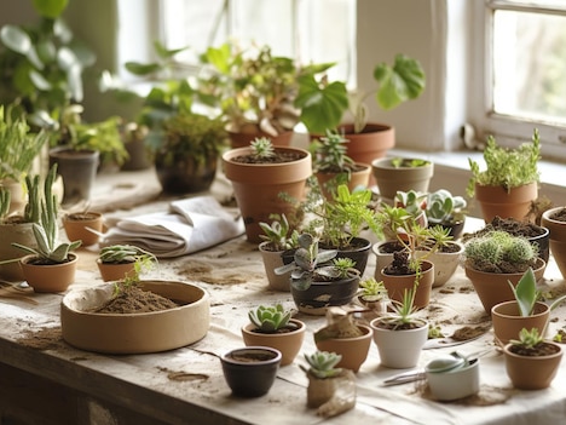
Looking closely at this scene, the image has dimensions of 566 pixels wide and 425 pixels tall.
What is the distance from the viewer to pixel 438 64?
3.72m

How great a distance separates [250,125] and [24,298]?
1141 mm

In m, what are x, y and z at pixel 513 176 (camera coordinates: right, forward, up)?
(0.59, 3.03, 0.09)

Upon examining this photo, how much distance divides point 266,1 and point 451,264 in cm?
185

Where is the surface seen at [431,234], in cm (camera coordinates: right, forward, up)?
(33, 270, -5)

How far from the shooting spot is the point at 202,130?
12.4ft

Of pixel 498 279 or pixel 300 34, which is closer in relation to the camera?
pixel 498 279

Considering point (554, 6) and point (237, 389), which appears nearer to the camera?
point (237, 389)

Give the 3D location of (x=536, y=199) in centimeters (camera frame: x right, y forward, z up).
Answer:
(65, 306, 3)

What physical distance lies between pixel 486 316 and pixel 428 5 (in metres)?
1.39

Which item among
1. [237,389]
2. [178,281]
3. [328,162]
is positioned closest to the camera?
[237,389]

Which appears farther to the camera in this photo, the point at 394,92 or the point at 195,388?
the point at 394,92

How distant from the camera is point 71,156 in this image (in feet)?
12.2

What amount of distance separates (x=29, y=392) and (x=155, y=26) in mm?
2311

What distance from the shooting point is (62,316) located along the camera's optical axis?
2.51 metres

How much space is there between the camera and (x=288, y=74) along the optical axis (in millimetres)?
3755

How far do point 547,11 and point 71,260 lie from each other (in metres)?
1.60

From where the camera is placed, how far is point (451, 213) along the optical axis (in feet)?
10.00

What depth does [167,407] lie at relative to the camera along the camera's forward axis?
223 cm

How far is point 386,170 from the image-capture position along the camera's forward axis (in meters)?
3.25

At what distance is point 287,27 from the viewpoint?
4.32m

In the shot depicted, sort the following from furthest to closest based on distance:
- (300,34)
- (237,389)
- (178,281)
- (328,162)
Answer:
(300,34)
(328,162)
(178,281)
(237,389)

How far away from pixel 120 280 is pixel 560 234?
1.02m
